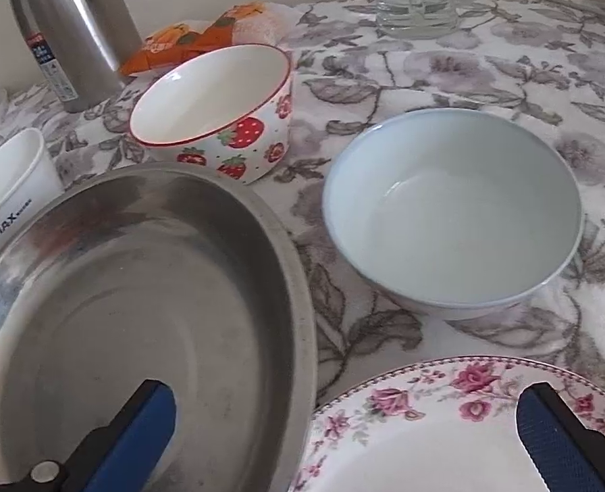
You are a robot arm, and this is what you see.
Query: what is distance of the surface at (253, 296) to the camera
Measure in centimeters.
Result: 18.0 cm
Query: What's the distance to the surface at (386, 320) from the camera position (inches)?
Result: 7.7 in
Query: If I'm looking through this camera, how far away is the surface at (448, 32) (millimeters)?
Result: 344 mm
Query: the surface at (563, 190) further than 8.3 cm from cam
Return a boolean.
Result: true
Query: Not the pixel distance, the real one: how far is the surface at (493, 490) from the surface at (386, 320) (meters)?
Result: 0.096 m
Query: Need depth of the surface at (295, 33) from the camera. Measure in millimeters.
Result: 403 mm
